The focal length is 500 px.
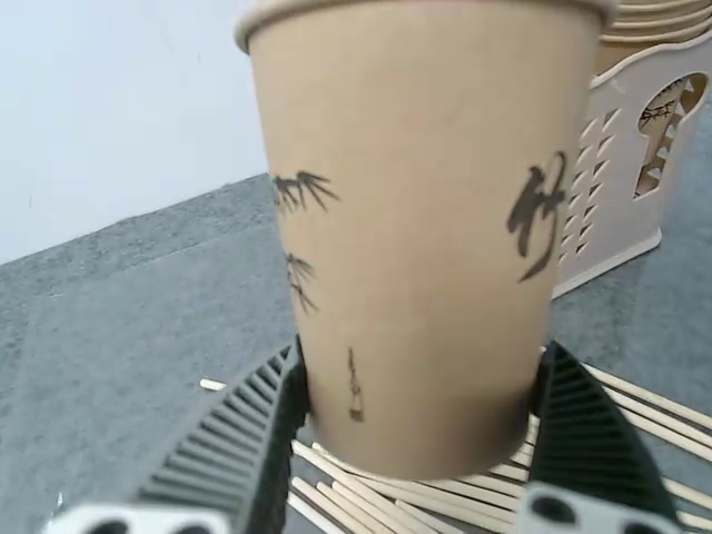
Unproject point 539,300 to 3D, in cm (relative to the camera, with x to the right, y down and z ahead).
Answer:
(3.3, 0.6, 9.0)

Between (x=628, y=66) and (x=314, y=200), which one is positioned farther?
(x=628, y=66)

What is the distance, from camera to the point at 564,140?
7.8 cm

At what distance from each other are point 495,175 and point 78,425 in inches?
14.00

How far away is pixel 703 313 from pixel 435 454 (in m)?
0.299

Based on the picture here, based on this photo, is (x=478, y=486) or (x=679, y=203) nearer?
(x=478, y=486)

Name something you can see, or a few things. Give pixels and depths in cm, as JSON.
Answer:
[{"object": "cup", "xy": [423, 223], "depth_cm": 7.6}]

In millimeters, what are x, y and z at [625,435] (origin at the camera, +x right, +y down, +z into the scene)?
(46, 29, 86)

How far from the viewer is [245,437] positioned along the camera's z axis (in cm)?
8.9

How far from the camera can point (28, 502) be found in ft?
0.997

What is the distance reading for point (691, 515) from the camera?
23.5cm

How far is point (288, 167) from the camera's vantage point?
0.083 metres

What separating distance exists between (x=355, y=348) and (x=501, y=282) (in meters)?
0.028

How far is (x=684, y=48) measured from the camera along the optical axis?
25.1cm

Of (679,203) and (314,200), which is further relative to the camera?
(679,203)

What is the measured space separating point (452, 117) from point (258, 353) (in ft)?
1.010

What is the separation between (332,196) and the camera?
7.9cm

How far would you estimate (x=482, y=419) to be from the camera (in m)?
0.095
